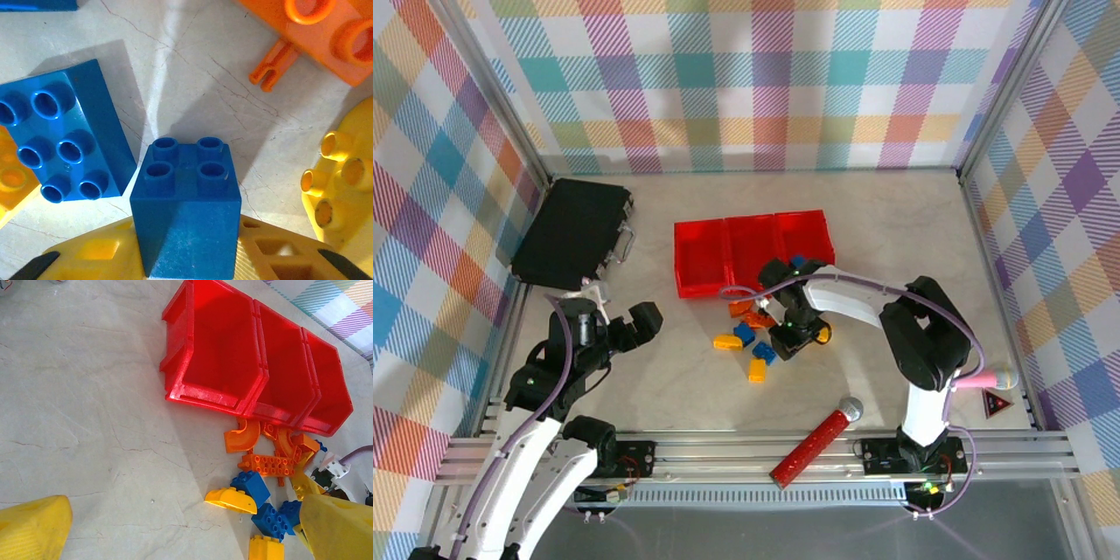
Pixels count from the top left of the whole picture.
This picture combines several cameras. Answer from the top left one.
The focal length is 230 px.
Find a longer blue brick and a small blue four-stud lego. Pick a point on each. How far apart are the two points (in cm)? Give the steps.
Longer blue brick: at (64, 137), depth ≈ 7.2 cm
Small blue four-stud lego: at (186, 198), depth ≈ 6.6 cm
Offset across the image ≈ 4.2 cm
Depth offset = 7.2 - 6.6 = 0.6 cm
Total distance = sqrt(offset across the image^2 + depth offset^2) = sqrt(4.2^2 + 0.6^2) = 4.2 cm
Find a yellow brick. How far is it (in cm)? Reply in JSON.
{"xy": [344, 176], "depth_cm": 6.7}
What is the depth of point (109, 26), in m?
0.075
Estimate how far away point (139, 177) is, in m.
0.075
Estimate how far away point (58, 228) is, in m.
0.131
